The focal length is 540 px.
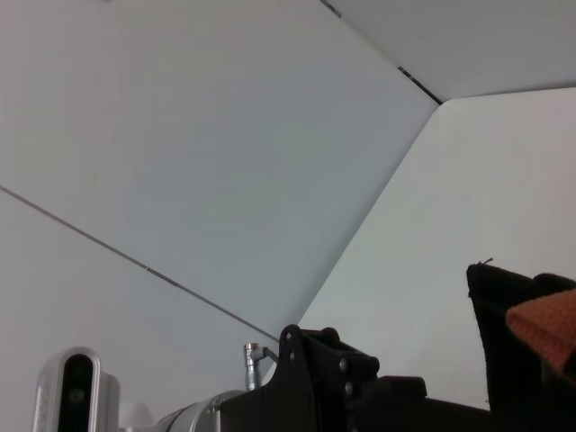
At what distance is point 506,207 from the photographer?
532mm

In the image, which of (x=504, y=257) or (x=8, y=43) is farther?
(x=8, y=43)

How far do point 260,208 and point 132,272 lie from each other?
0.18m

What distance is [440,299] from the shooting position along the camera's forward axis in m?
0.54

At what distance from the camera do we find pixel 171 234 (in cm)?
66.9

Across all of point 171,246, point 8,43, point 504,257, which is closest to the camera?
point 504,257

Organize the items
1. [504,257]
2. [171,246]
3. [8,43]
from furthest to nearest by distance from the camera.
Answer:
[171,246], [8,43], [504,257]

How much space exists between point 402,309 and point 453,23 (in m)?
0.30

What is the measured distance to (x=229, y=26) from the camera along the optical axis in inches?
25.69

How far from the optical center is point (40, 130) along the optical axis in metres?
0.60

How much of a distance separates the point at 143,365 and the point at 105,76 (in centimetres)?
35.1

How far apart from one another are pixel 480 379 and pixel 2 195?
516mm

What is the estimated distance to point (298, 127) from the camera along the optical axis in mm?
703

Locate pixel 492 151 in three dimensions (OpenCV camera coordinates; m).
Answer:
(0.217, -0.072, 0.599)

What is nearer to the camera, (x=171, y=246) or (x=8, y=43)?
(x=8, y=43)

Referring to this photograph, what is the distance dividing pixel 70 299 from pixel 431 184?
450 mm

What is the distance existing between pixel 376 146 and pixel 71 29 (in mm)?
398

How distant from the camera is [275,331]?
73.8 cm

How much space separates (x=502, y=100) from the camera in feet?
2.10

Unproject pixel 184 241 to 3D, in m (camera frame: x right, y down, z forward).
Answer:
(-0.135, 0.030, 0.676)

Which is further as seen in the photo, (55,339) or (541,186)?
(55,339)

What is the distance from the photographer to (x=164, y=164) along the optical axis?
65.3 centimetres

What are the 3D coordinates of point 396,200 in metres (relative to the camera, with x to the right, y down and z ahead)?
(0.134, -0.022, 0.714)
